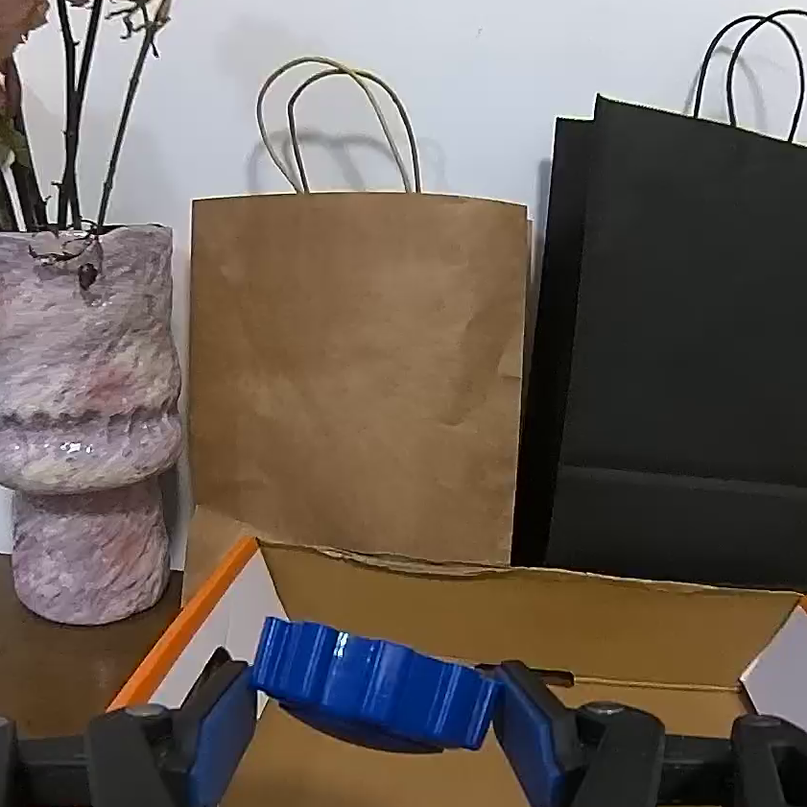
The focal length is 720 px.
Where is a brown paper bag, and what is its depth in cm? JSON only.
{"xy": [357, 330], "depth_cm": 41.2}
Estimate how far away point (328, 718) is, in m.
0.131
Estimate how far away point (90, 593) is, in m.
0.422
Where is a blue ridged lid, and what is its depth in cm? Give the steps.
Pixel: (351, 681)
Opposite edges: (257, 655), (490, 716)
Apparent size = sqrt((490 - 257)**2 + (716 - 655)**2) = 241 px
Real size ~ 4.7 cm
Depth = focal length * real size / apparent size = 720 * 4.7 / 241 = 14.0 cm
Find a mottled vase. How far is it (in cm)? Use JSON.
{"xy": [80, 378], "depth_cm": 36.4}
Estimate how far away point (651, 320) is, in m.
0.354
